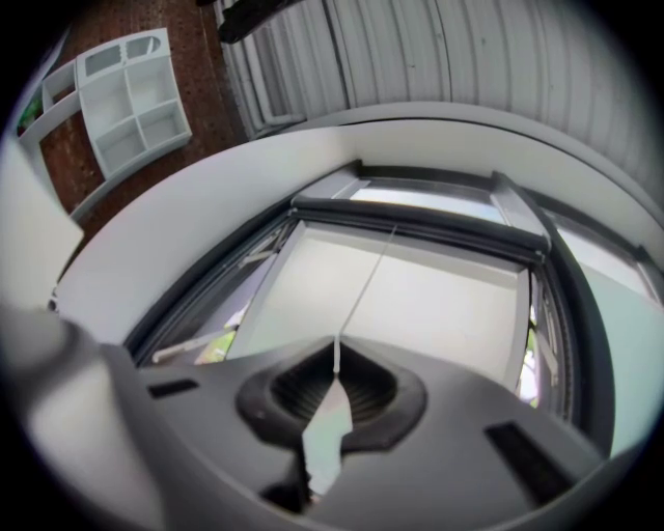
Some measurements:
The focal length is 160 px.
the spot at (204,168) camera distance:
33.0 centimetres
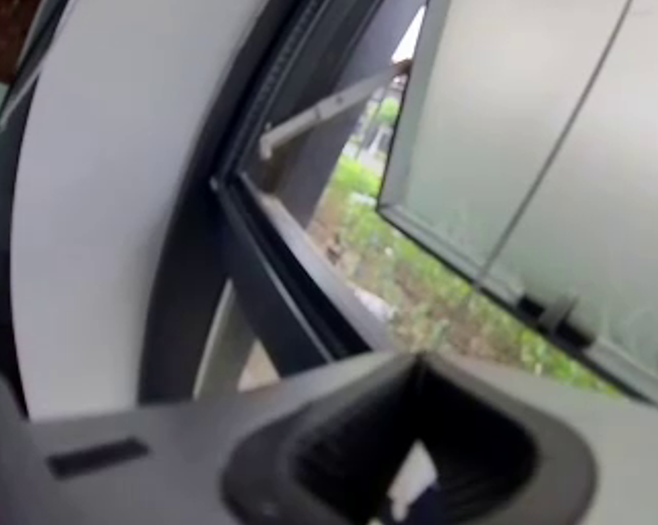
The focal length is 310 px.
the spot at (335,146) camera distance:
58.7 centimetres
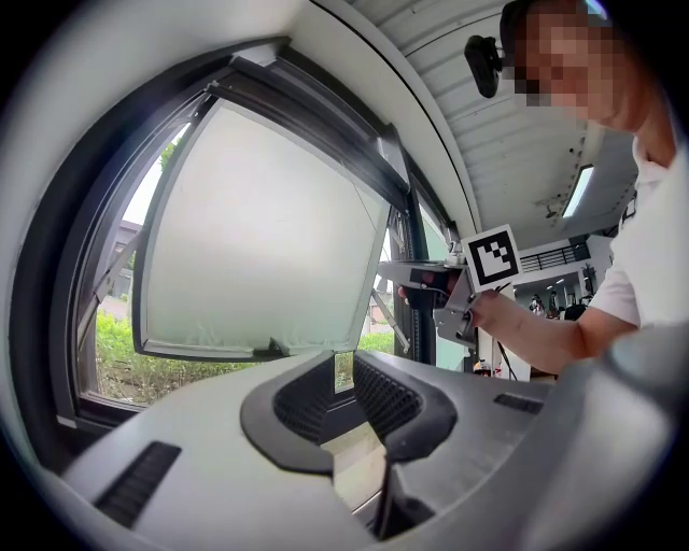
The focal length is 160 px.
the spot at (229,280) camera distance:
41.0 centimetres
